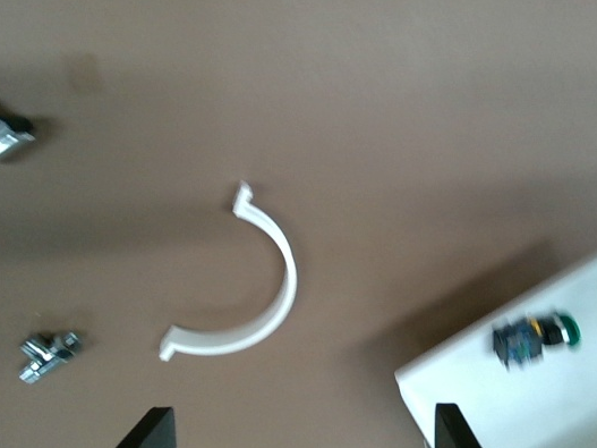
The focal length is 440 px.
[request] Along the gripper's pointing direction, how far is the fingertip plane from the white C-shaped strip, in centimetres? Leave out the unit.
[reply] 27.7
[request] The white C-shaped strip, left or right of the fingertips, and how much, in centimetres? Leave out the unit. Count right as positive.
[reply] -12.8
